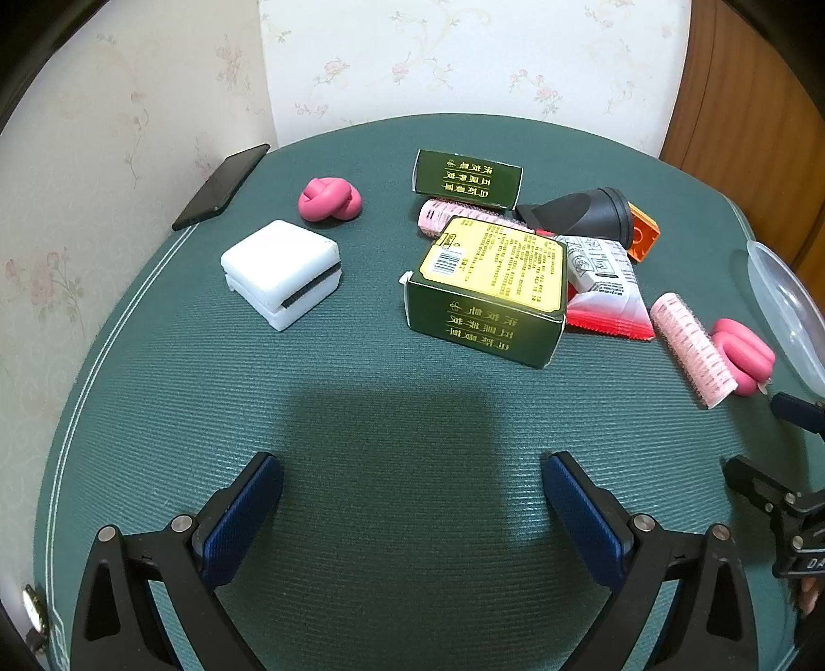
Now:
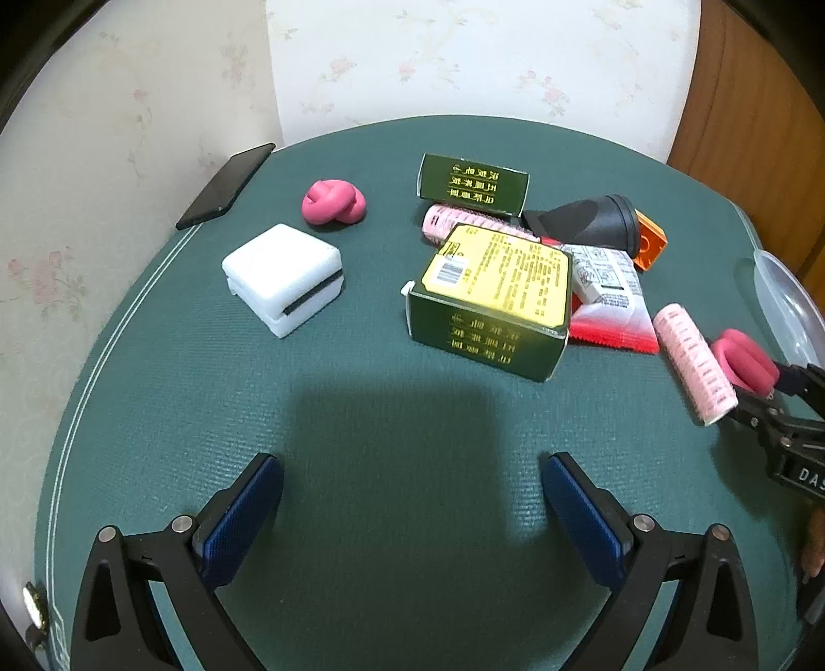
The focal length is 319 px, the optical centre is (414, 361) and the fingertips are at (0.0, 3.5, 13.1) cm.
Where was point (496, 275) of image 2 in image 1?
[492, 264]
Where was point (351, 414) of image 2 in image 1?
[350, 411]
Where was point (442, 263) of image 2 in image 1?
[439, 253]
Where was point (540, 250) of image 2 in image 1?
[535, 240]
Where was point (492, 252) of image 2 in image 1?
[487, 242]
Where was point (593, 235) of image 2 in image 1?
[586, 226]
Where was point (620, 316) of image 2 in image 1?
[615, 303]
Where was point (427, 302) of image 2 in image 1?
[425, 290]
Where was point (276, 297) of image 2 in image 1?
[274, 290]
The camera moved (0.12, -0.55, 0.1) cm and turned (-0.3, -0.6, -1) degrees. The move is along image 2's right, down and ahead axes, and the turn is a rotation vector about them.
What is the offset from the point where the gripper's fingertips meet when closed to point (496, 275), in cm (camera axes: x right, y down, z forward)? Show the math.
Match in image 1: (492, 264)
Lens distortion: too large to triangulate
Estimated depth ≈ 13.4 cm
Right of the camera ≈ 3.6 cm
Down from the camera ≈ -3.8 cm
Offset = (right, down, depth) - fingertips = (3.6, -3.8, 13.4) - (0.0, 3.5, 13.1) = (3.6, -7.3, 0.3) cm
Would closing now pinch that exact spot? no
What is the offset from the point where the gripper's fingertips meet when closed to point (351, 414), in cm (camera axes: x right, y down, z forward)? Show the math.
Match in image 1: (350, 411)
Lens distortion: small
Corrected for the turn = (350, 411) rotated by (0.3, 0.6, 1) degrees = (353, 408)
Parallax in y = 408 - 414 = -6 px, too small to triangulate
Estimated depth ≈ 14.1 cm
Right of the camera = (x - centre x) × depth / focal length = (351 - 414) × 14.1 / 319 = -2.8 cm
Down from the camera = (y - centre y) × depth / focal length = (414 - 361) × 14.1 / 319 = 2.3 cm
Offset = (right, down, depth) - fingertips = (-2.8, 2.3, 14.1) - (0.0, 3.5, 13.1) = (-2.8, -1.2, 1.0) cm
Would closing now pinch that exact spot? maybe
